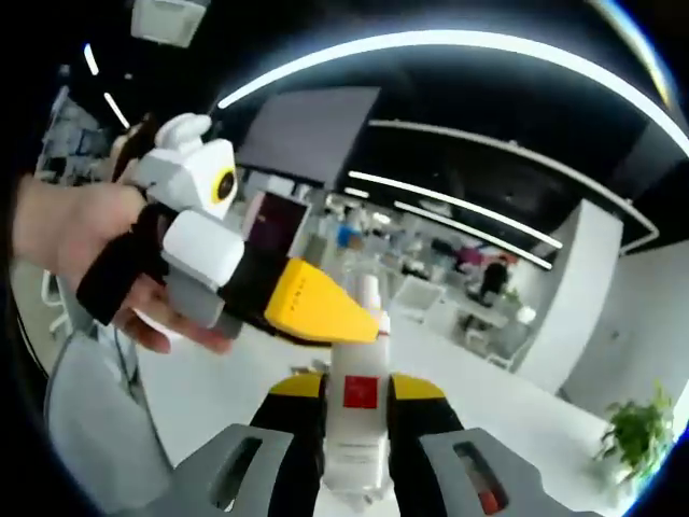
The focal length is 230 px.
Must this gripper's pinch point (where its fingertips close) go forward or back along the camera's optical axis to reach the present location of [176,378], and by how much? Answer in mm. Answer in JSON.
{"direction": "forward", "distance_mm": 166}

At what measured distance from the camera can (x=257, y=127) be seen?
0.738 meters

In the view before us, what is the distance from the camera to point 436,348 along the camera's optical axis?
929mm

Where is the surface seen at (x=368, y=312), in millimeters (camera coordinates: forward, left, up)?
(109, -5, -21)

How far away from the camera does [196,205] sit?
0.109 metres

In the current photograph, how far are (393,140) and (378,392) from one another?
399.9cm

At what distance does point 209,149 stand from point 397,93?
3.032 m

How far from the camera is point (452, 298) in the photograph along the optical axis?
2.464 metres

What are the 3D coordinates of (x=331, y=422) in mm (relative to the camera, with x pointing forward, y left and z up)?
(88, 13, -71)

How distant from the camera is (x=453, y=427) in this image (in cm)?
6.3

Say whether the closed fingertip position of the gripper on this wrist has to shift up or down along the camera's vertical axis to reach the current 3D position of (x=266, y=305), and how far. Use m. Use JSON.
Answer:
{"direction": "up", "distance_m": 0.042}

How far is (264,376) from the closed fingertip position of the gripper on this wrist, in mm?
416

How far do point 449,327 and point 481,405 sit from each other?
1.903 m

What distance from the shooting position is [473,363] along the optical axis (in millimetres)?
884

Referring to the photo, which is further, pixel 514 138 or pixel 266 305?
pixel 514 138

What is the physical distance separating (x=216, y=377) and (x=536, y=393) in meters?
1.231

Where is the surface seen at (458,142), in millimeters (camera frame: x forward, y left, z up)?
(2683, -1424, 1818)

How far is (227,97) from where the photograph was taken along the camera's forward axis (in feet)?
8.428

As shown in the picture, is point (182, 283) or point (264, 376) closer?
point (182, 283)

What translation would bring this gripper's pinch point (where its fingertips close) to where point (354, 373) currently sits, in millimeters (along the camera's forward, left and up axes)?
(-31, 13, 8)

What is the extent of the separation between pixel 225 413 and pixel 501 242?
534.6cm

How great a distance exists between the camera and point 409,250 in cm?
474.4

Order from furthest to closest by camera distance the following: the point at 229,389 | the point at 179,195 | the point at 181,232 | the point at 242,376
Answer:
the point at 242,376 → the point at 229,389 → the point at 179,195 → the point at 181,232

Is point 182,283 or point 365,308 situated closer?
point 182,283

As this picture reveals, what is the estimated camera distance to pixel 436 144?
297.8 cm

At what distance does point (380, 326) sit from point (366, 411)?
0.042 meters

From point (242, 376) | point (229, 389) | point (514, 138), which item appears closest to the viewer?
point (229, 389)
